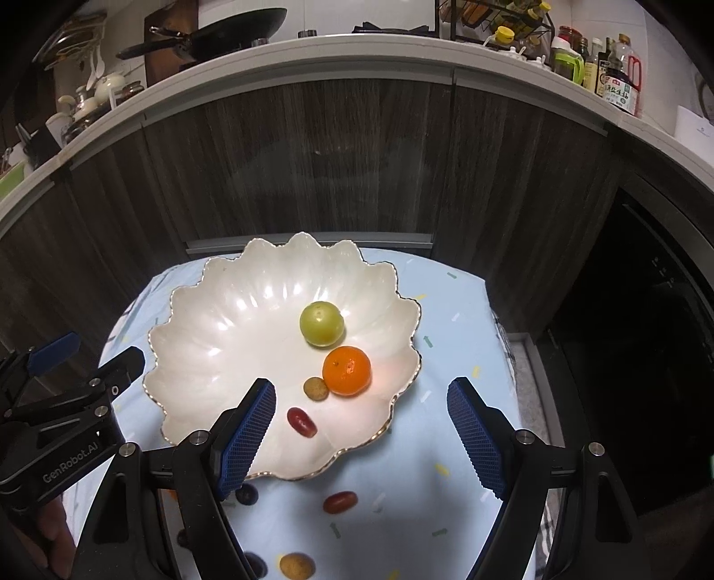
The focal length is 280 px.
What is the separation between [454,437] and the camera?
23.1cm

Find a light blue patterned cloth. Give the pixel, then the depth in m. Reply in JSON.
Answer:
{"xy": [446, 339], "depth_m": 0.307}

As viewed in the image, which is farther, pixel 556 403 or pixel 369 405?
pixel 556 403

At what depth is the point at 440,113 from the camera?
357 millimetres

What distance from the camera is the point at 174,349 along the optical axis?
0.254 meters

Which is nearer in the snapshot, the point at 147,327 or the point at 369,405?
the point at 369,405

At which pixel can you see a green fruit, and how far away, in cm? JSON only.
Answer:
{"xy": [321, 324], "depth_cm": 27.8}

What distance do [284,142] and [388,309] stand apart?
1.153 ft

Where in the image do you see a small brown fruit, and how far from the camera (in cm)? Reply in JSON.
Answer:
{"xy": [316, 388], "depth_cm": 24.9}

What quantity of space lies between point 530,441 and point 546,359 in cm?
79.9

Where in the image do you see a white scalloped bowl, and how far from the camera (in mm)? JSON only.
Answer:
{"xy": [232, 339], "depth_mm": 309}

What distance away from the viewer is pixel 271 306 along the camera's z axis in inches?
13.35

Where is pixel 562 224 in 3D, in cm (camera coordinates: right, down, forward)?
(46.0, -18.9, 48.4)

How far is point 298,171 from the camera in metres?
0.449

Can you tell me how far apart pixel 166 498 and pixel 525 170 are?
72.5cm

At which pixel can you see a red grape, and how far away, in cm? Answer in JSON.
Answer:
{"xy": [301, 422], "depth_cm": 22.9}

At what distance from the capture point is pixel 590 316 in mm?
490

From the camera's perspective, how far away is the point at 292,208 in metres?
0.508

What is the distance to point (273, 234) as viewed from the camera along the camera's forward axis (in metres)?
0.554

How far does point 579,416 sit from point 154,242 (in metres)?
1.177

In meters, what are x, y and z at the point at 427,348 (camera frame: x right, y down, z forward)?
(0.075, 0.047, 0.302)

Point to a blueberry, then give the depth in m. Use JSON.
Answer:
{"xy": [246, 494], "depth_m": 0.188}

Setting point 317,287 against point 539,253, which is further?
point 539,253
